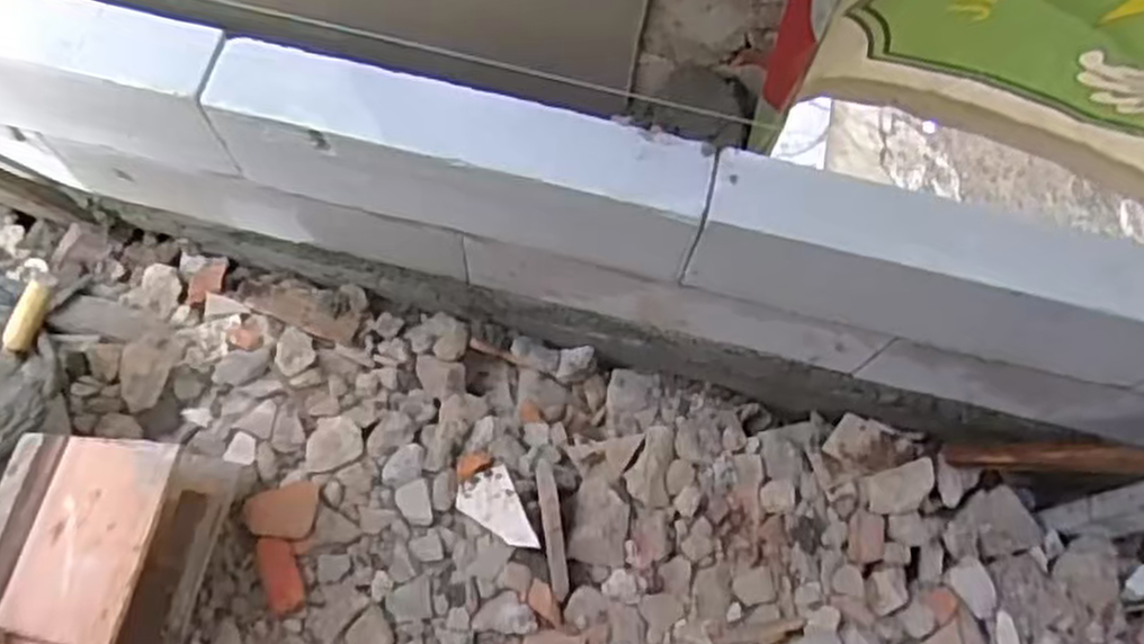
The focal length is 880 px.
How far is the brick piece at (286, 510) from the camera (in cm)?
132.2
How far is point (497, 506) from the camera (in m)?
1.339
